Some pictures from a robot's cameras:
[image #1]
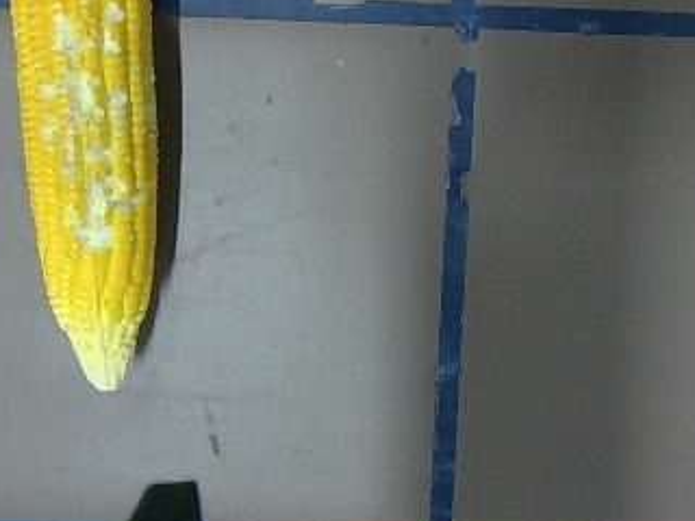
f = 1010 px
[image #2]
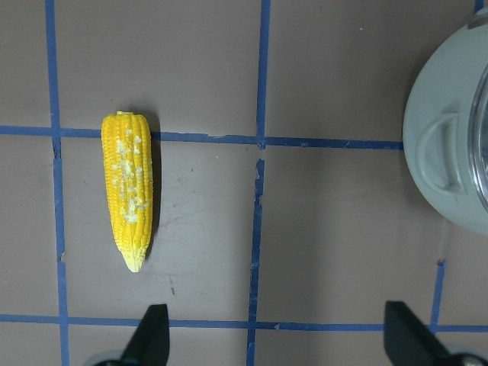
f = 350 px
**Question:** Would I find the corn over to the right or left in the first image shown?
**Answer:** left

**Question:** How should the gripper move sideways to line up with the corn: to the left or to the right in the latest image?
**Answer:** left

